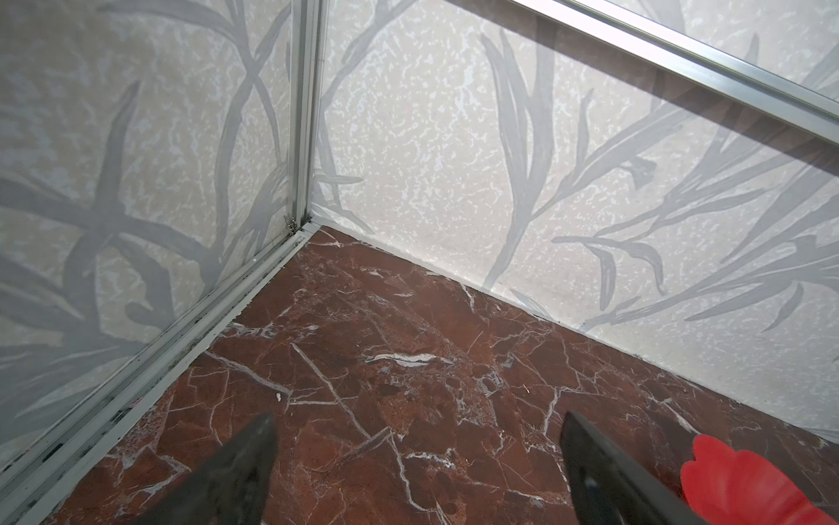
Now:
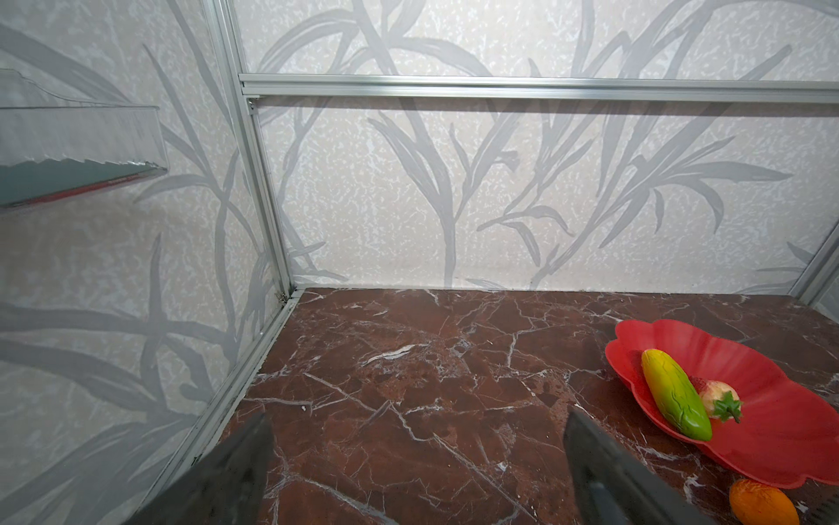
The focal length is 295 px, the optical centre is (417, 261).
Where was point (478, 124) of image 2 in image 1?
[626, 106]
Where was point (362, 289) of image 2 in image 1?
[387, 254]
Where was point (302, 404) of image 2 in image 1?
[278, 390]
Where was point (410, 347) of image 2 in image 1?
[430, 357]
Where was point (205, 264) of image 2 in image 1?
[202, 153]
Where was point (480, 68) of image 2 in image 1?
[676, 20]
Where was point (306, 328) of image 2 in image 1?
[309, 279]
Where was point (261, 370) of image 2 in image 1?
[239, 318]
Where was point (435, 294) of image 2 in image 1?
[472, 295]
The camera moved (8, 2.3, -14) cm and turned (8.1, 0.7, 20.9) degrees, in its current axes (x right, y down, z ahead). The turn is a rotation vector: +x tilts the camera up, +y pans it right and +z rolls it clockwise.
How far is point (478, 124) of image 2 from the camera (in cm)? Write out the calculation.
Same point in image 1: (626, 106)
Lens distortion: small, but non-square pixels can throw off triangulation
Estimated depth ≈ 56.0 cm
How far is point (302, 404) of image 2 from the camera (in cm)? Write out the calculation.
Same point in image 1: (278, 390)
Lens distortion: small, but non-square pixels can throw off triangulation
Estimated depth ≈ 43.3 cm
